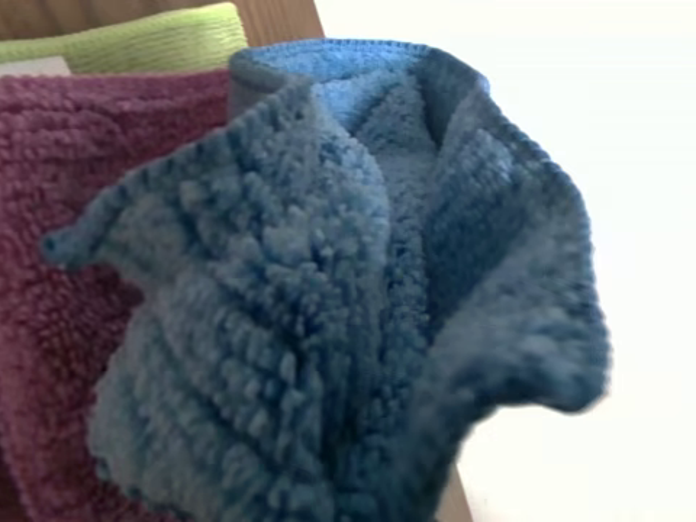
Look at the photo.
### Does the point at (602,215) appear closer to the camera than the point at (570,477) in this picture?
yes

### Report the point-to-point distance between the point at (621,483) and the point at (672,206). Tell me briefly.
Around 30.1 centimeters, point to point.

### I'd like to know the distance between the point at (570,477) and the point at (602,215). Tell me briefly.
About 30.4 centimeters apart.

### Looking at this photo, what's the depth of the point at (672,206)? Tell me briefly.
Somewhere near 29.5 centimeters.

